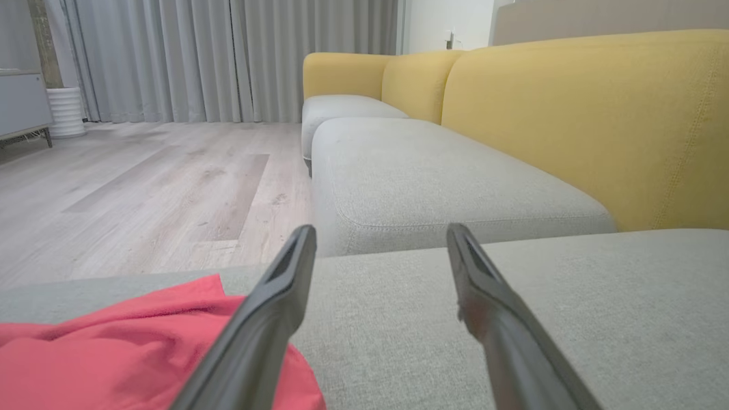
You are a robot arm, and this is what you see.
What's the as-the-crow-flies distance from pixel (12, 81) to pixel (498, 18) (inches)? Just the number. 108
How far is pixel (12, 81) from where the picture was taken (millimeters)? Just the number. 1905
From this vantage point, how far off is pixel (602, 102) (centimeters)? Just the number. 70
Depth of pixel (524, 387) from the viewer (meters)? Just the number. 0.06
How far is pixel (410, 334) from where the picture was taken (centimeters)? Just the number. 24
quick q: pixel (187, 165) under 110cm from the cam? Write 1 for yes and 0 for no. 0
